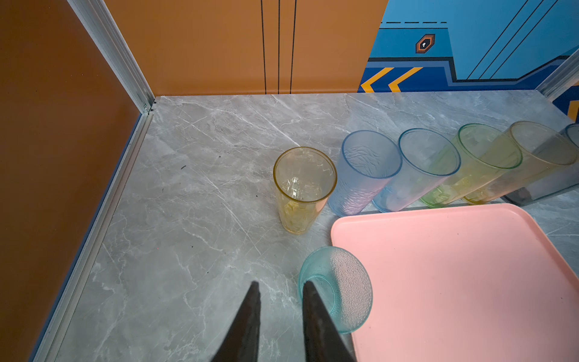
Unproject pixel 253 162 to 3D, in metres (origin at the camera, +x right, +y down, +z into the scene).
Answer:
(-0.066, -0.031, 0.443)

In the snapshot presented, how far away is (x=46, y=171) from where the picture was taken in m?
0.325

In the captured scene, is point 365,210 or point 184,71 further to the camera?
point 184,71

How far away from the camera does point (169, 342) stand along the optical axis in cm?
27.9

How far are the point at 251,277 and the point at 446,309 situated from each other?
0.299 m

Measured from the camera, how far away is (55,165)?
1.112ft

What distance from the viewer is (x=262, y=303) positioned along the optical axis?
305mm

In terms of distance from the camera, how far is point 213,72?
0.543m

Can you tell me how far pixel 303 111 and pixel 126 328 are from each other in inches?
20.49

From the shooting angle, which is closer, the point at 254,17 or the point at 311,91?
the point at 254,17

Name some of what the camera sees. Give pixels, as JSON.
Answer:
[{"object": "tall yellow tumbler", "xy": [302, 187]}]

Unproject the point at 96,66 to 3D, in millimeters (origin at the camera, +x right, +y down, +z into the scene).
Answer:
(-394, -219, 426)

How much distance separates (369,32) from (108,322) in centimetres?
72.1

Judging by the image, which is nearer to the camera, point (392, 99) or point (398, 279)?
point (398, 279)

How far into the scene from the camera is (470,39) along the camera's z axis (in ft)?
1.691

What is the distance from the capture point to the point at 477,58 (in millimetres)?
556

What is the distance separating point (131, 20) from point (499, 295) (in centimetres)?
84.2

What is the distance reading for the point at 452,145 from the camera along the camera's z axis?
0.292m
